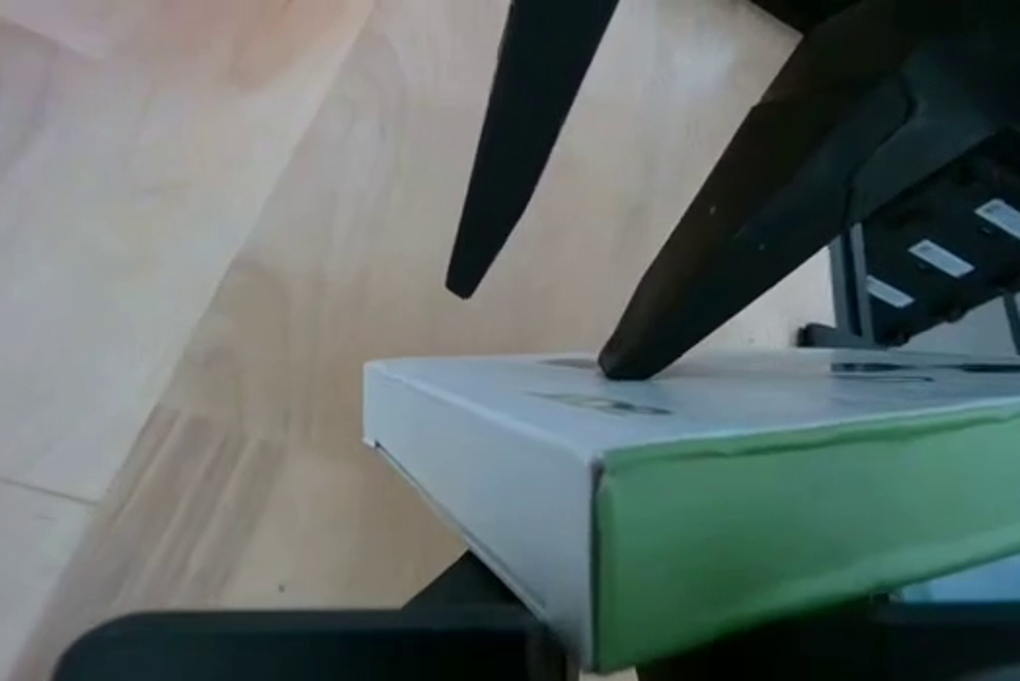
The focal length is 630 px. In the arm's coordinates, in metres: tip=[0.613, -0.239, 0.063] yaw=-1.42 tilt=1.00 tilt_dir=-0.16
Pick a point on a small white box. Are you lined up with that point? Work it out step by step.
Small white box: at (781, 510)
Where the gripper would land if lowered vertically: (479, 546)
Error right in the image ≈ -0.012 m (measured parallel to the ground, though from here the point appears right of the landing spot)
Error up in the image ≈ -0.025 m (measured parallel to the ground, though from here the point appears above the landing spot)
Image right, in the arm's axes = (cos(yaw), sin(yaw)) = (cos(-1.42), sin(-1.42)) = (0.150, -0.989)
Image up, in the arm's axes = (-sin(yaw), cos(yaw)) = (0.989, 0.150)
Move = error right × image right + error up × image up = -0.012 × (0.150, -0.989) + (-0.025) × (0.989, 0.150) = (-0.027, 0.008) m
New position = tip + move = (0.613, -0.239) + (-0.027, 0.008) = (0.586, -0.231) m
Length of the move = √((-0.027)² + 0.008²) = 0.028 m
Lined up (within 0.02 m)? 0.028 ≥ 0.02, so no
